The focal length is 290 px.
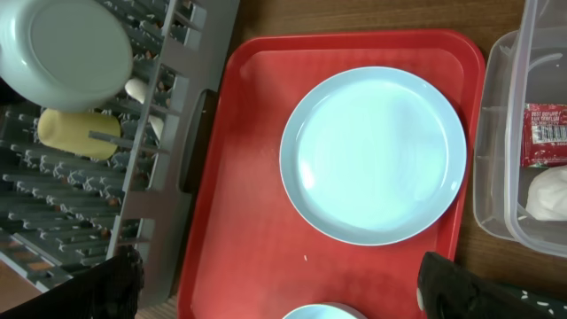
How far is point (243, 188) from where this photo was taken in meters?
0.372

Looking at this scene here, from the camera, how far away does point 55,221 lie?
0.427m

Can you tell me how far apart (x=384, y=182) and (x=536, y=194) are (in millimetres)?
118

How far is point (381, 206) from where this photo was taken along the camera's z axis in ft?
0.966

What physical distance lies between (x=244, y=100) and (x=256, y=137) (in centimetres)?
5.7

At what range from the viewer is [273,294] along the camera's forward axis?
0.335 m

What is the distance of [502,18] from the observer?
276 millimetres

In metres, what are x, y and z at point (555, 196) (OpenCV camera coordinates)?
(0.205, 0.028, 0.212)

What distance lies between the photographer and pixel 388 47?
31.6 cm

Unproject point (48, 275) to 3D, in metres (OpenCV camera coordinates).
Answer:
(-0.277, 0.139, 0.338)

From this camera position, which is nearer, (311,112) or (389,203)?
(389,203)

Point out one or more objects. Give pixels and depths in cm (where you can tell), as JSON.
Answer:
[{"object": "clear tub", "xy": [493, 190]}, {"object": "red sachet", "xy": [548, 133], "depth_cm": 23.3}, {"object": "white tissue", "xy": [551, 194], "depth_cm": 21.4}, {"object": "light-blue plate", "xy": [372, 154], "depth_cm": 30.6}]

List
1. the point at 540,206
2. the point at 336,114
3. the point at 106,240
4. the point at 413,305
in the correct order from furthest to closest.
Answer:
the point at 106,240, the point at 336,114, the point at 413,305, the point at 540,206

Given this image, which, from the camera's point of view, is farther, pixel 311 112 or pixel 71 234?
pixel 71 234

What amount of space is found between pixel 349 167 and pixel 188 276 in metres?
0.256

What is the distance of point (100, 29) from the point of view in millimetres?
263

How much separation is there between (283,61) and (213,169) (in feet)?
0.560

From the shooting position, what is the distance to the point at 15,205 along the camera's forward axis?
47.0cm
